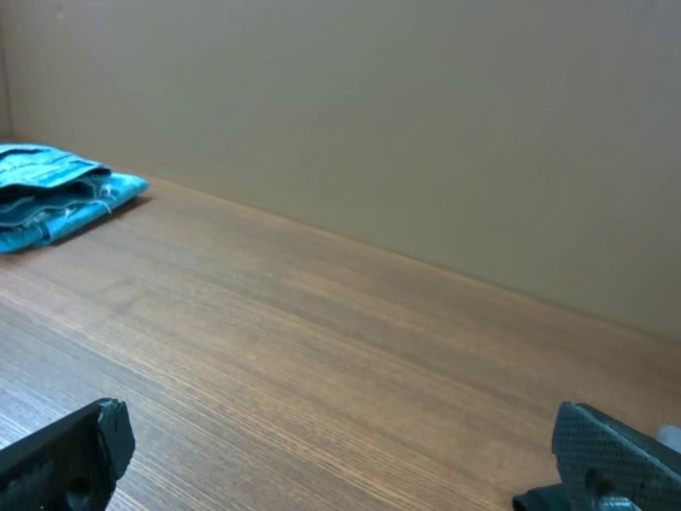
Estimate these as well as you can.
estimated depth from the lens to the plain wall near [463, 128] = 0.56 m
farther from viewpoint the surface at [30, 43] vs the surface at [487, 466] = the surface at [30, 43]
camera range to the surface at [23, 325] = 0.39 m
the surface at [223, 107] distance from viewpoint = 0.70 m
